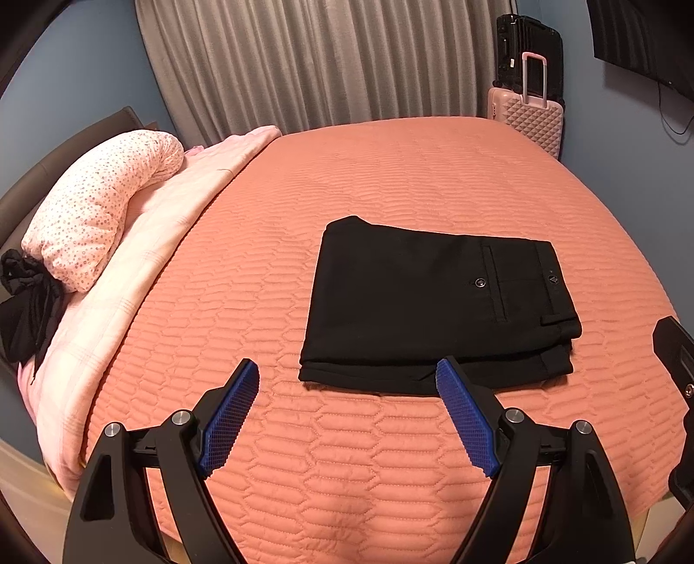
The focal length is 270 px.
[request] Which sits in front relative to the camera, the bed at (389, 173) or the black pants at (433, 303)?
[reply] the black pants
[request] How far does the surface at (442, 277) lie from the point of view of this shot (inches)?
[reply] 12.5 inches
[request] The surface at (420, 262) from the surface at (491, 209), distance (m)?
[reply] 0.218 metres
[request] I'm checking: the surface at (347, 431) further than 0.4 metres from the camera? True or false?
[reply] false
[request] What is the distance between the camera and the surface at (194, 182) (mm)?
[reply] 700 millimetres
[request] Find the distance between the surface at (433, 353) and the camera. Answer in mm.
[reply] 252 millimetres
